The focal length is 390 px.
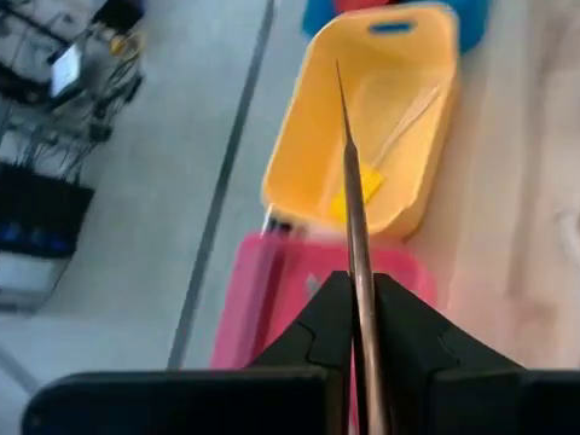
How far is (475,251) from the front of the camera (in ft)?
1.045

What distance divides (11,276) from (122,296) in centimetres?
114.6

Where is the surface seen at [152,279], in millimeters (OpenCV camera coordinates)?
(-682, 313, 2024)

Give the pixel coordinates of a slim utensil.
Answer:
(352, 181)

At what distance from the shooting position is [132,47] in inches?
113.32

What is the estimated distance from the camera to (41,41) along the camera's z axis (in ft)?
11.281

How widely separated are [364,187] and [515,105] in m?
0.155

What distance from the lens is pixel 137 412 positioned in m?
0.038

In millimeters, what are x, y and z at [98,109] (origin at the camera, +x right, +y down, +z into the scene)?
(-1347, -766, 2891)

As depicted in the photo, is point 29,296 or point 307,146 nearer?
point 307,146

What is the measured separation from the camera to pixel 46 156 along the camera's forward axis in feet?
9.470

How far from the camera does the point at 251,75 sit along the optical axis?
1996 mm

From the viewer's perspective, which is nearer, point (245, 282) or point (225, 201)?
point (245, 282)

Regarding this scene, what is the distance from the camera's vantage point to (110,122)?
9.133ft

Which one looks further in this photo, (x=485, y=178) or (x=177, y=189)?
(x=177, y=189)

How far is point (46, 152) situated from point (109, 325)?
1489 millimetres

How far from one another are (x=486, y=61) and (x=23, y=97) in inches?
130.99

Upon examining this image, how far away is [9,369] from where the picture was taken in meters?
2.651
